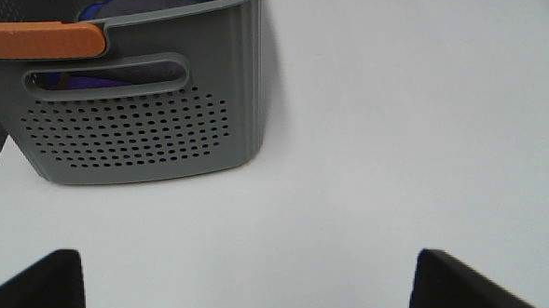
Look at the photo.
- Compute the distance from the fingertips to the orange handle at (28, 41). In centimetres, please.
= 24.8
